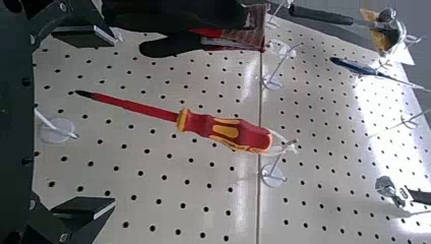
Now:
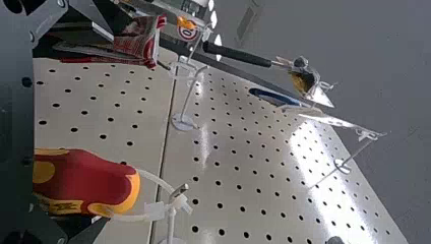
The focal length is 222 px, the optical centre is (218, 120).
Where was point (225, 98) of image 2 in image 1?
[303, 56]
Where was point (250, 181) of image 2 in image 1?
[322, 131]
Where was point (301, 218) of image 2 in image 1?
[360, 160]
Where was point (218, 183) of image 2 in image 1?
[298, 131]
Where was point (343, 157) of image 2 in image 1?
[412, 112]
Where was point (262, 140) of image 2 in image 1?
[334, 97]
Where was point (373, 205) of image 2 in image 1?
[430, 157]
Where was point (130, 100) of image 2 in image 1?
[231, 65]
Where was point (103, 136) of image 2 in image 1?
[220, 95]
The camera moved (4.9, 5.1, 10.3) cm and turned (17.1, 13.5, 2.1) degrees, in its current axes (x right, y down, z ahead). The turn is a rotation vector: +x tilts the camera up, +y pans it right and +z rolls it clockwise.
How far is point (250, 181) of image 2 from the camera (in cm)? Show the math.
In image 1: (322, 131)
Lens distortion: small
With the camera's turn undone = (322, 131) rotated by (-17.1, -13.5, -2.1) degrees = (269, 194)
Parallax in x = 269 - 250 = 19 px
Pixels from centre = 269 - 218 = 51 px
Depth = (focal length × move right - pixels from centre × move ahead) / parallax = (222 × 4.9 - 51 × 10.3) / 19 = (1087.8 - 525.3) / 19 = 562.5 / 19 = 29.6 cm
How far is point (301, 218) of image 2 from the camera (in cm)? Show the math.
In image 1: (360, 160)
Lens distortion: small
With the camera's turn undone = (360, 160) rotated by (-17.1, -13.5, -2.1) degrees = (307, 221)
Parallax in x = 307 - 301 = 6 px, too small to triangulate
Estimated depth ≈ 29.3 cm
